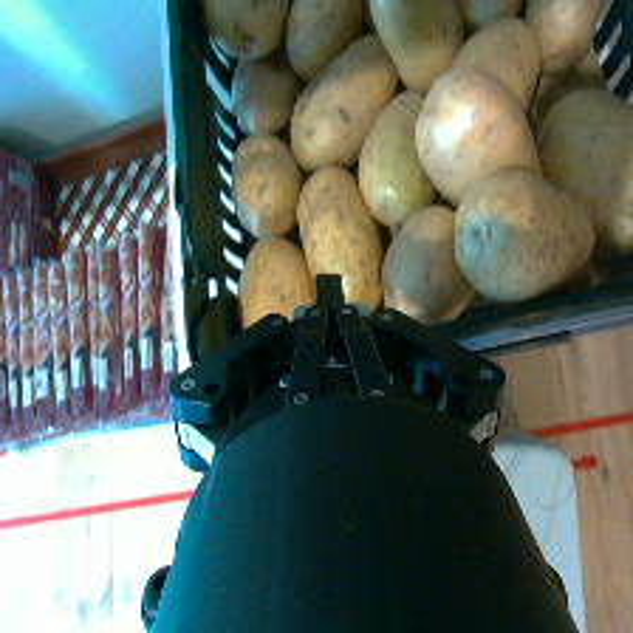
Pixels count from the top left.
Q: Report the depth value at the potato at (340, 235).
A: Maybe 0.316 meters.
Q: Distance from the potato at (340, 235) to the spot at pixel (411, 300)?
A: Looks like 0.073 meters.
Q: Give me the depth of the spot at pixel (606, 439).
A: It's roughly 0.739 meters from the lens.
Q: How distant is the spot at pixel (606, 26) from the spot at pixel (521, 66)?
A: Estimated: 0.083 meters.
